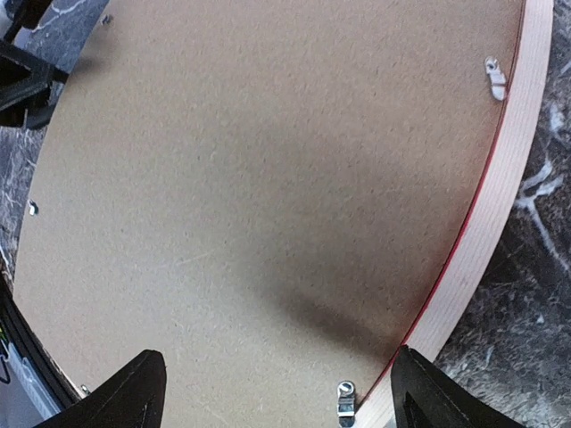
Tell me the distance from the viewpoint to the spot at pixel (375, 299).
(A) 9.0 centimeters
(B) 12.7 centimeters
B
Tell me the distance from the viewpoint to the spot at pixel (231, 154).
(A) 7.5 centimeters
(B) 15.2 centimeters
B
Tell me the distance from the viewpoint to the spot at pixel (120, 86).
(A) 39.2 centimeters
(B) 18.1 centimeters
B
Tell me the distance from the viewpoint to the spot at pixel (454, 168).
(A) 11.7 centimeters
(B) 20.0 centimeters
A
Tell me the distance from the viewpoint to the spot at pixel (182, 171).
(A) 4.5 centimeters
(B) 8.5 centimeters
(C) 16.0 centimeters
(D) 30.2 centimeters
C
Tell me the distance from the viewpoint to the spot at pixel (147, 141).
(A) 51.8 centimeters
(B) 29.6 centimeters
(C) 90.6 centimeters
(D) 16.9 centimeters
D
